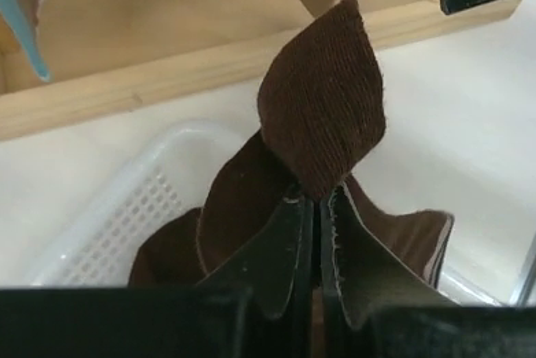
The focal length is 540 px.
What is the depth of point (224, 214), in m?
0.151
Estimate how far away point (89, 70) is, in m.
0.534
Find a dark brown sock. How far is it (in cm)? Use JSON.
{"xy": [321, 92], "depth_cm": 13.3}
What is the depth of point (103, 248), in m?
0.387
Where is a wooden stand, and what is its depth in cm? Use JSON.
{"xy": [125, 44], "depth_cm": 55.2}
